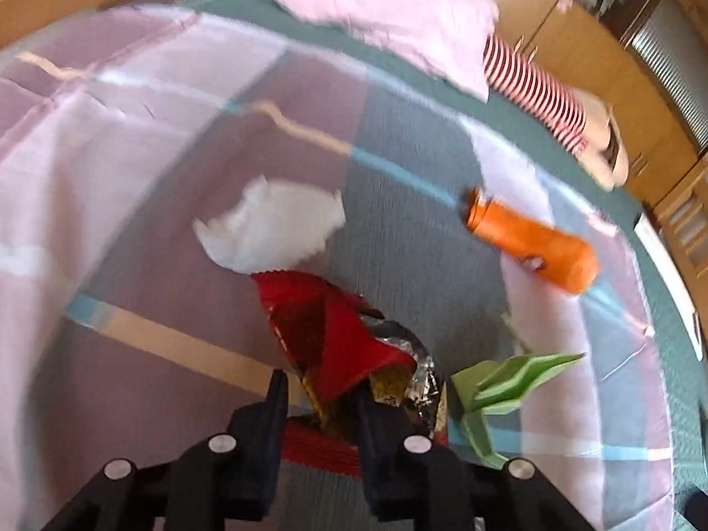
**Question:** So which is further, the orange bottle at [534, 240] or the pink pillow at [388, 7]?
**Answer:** pink pillow

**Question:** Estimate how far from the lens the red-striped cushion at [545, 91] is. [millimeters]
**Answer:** 659

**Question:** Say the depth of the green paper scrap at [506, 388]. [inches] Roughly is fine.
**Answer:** 6

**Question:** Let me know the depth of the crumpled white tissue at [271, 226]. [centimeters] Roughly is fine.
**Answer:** 16

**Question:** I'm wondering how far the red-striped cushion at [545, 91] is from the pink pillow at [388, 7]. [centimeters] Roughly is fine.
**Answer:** 52

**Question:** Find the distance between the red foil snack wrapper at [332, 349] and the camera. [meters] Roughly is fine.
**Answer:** 0.10

